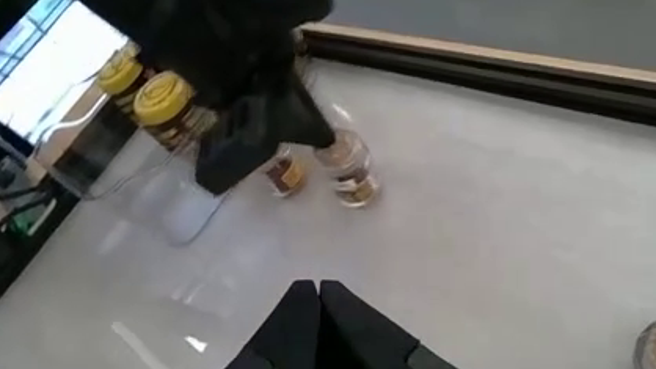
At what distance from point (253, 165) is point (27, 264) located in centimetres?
43.4

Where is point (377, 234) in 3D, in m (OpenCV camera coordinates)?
(0.036, 0.038, 0.391)

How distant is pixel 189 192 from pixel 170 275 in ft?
0.302

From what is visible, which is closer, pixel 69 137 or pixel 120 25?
pixel 120 25

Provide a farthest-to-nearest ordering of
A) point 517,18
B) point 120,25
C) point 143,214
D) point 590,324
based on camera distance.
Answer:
1. point 517,18
2. point 143,214
3. point 590,324
4. point 120,25

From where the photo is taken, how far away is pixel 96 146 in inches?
23.74

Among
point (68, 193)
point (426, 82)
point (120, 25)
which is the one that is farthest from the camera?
point (68, 193)

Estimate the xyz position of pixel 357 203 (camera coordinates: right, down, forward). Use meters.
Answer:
(0.022, 0.016, 0.413)

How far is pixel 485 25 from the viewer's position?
143.5cm

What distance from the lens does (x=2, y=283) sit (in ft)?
1.787

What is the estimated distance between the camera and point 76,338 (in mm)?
459

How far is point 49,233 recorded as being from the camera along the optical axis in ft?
1.863

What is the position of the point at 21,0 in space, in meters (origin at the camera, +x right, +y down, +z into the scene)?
(-0.475, -0.285, 0.754)

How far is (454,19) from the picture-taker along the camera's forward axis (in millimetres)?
1504

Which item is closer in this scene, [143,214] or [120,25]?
[120,25]

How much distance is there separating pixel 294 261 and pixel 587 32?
115.0cm

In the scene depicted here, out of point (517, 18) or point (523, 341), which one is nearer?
point (523, 341)

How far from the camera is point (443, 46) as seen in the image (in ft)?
1.505

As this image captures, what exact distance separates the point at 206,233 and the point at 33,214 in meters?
0.257

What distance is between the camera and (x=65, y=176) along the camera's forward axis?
599 mm

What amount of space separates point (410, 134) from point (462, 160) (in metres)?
0.053

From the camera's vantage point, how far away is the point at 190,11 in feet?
0.903

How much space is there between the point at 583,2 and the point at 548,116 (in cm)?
112.4
